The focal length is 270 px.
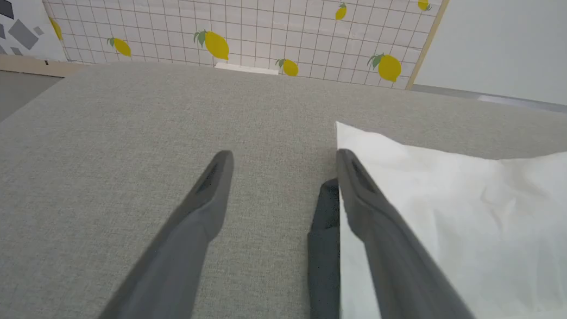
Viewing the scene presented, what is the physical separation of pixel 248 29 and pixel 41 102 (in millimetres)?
653

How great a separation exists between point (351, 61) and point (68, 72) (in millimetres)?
1060

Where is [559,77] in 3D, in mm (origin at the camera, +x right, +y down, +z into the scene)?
(1126, -330, 1059)

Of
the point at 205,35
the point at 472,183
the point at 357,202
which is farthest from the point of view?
the point at 205,35

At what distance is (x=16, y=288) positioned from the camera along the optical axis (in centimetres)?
16.5

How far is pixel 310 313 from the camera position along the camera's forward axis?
0.177 m

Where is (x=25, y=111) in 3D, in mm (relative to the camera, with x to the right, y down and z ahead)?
(-318, -58, 305)

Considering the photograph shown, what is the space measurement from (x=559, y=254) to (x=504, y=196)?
5.4cm

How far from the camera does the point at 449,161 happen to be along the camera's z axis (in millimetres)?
257

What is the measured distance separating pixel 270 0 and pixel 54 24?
758 millimetres

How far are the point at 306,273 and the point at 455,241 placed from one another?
0.386ft

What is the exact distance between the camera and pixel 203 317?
0.557 ft

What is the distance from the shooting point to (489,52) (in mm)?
1008

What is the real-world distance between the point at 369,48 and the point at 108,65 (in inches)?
29.55

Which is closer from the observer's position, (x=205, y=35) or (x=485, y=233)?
(x=485, y=233)

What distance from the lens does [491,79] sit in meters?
1.080

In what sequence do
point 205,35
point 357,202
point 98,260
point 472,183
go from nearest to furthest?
point 357,202 < point 98,260 < point 472,183 < point 205,35

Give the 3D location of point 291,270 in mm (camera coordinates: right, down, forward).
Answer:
(5, 78, 195)

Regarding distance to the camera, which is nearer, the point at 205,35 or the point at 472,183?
the point at 472,183

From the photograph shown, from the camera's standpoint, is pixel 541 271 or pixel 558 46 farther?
pixel 558 46

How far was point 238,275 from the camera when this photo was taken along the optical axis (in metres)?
0.189

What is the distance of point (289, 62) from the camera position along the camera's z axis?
906 millimetres

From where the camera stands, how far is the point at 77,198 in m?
0.218
